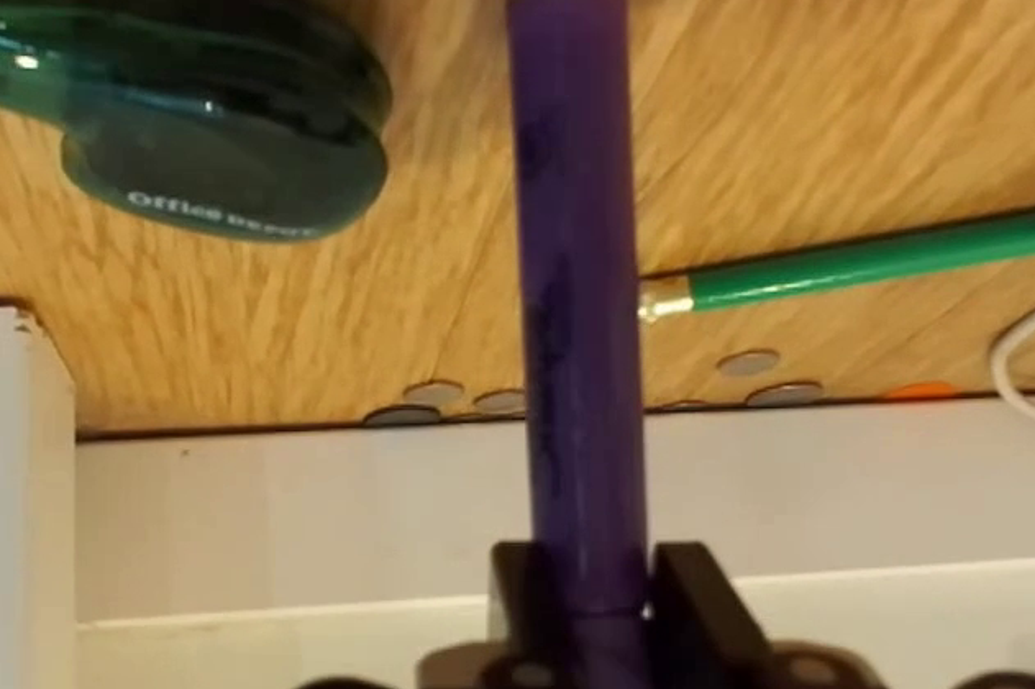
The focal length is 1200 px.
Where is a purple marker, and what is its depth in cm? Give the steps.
Position in the image: (566, 18)
Edge pixels: (526, 382), (641, 376)
Size in the image = sqrt((641 - 526)**2 + (382 - 376)**2) = 115 px
Actual size ~ 1.6 cm
Distance from the camera = focal length * actual size / size in the image = 1200 * 1.6 / 115 = 16.7 cm
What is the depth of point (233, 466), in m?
0.362
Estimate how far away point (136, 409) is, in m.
0.345
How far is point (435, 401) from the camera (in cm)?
35.4
